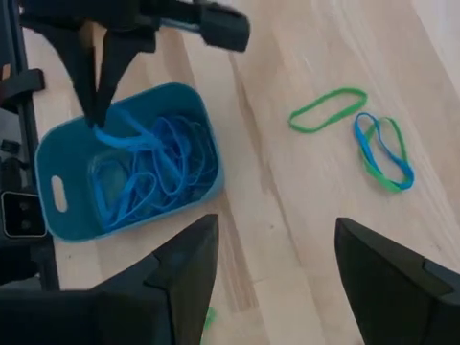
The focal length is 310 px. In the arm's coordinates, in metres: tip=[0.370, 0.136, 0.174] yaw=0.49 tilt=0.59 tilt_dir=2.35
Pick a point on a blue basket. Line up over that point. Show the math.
Blue basket: pixel (71, 149)
Where the gripper would land: (299, 234)
Gap right in the picture ~ -0.204 m
Gap up in the picture ~ 0.077 m
Picture right, in the arm's axes = (cos(yaw), sin(yaw)) = (cos(0.49), sin(0.49)) = (0.882, 0.471)
Picture up, in the arm's axes = (-sin(yaw), cos(yaw)) = (-0.471, 0.882)
Move = gap right * picture right + gap up * picture up = -0.204 * (0.882, 0.471) + 0.077 * (-0.471, 0.882) = (-0.216, -0.028) m
New position = tip + move = (0.370, 0.136) + (-0.216, -0.028) = (0.154, 0.108) m
Distance to move = sqrt((-0.216)**2 + (-0.028)**2) = 0.218 m
Lined up to begin with (within 0.02 m)? 0.218 >= 0.02, so no
